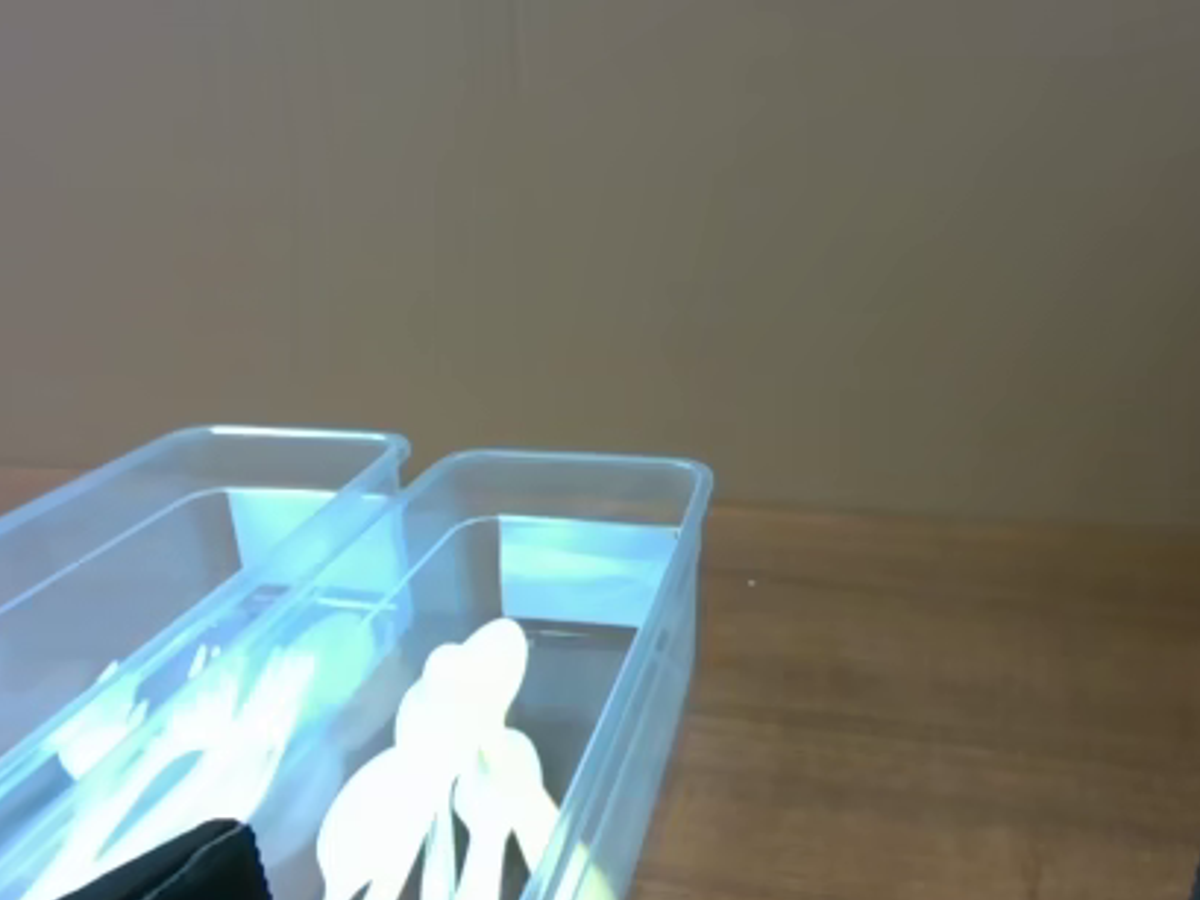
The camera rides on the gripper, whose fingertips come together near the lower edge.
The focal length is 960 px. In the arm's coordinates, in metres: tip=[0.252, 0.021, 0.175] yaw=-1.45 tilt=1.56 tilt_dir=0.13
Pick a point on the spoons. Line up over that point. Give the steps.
Spoons: pixel (429, 807)
Going straight down, the gripper lands: below the picture
Offset right in the picture ≈ -0.114 m
Offset up in the picture ≈ 0.207 m
Picture right, in the arm's axes = (cos(yaw), sin(yaw)) = (cos(-1.45), sin(-1.45)) = (0.121, -0.993)
Picture up, in the arm's axes = (-sin(yaw), cos(yaw)) = (0.993, 0.121)
Move = offset right * picture right + offset up * picture up = -0.114 * (0.121, -0.993) + 0.207 * (0.993, 0.121) = (0.192, 0.138) m
Goal = tip + move = (0.252, 0.021) + (0.192, 0.138) = (0.444, 0.159) m
Distance to move = sqrt(0.192^2 + 0.138^2) = 0.236 m
Lined up before the move (within 0.02 m)? 0.236 >= 0.02, so no
